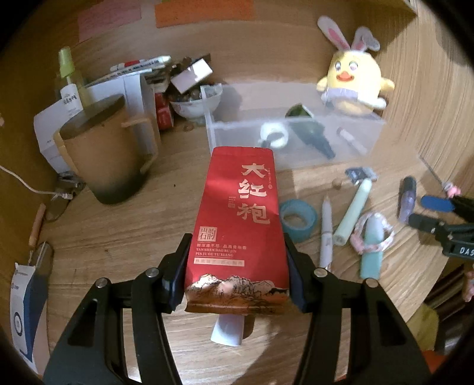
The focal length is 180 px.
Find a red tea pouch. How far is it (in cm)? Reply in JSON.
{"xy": [237, 268], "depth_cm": 8.6}
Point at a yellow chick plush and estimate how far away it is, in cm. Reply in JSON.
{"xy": [352, 84], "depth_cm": 29.4}
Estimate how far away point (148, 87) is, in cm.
22.3
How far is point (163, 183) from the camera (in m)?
0.22
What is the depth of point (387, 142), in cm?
29.0
